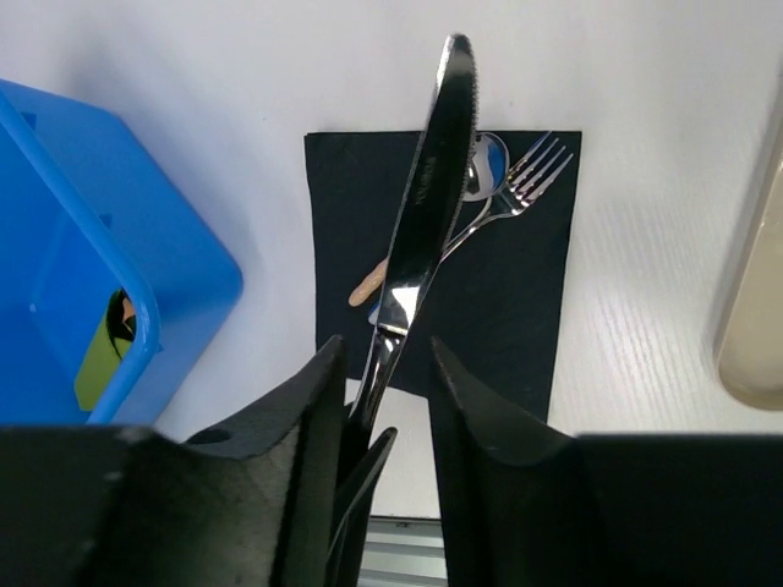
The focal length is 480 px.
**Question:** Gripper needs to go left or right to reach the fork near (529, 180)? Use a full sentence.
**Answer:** From the hand's current position, the fork near (529, 180) is to the right.

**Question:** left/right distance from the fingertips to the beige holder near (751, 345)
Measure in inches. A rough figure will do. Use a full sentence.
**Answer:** The sideways correction needed to align the end effector with the beige holder near (751, 345) is 8 in to the right.

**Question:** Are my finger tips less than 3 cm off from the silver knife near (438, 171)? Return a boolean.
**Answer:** False

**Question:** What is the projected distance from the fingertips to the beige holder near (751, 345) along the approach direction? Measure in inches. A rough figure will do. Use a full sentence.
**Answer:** In the gripper's forward direction, the gap from the tips to the beige holder near (751, 345) measures 3 in.

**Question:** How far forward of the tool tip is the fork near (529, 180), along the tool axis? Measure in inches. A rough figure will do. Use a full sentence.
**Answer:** The approach-axis offset between the TCP and the fork near (529, 180) is 7 in.

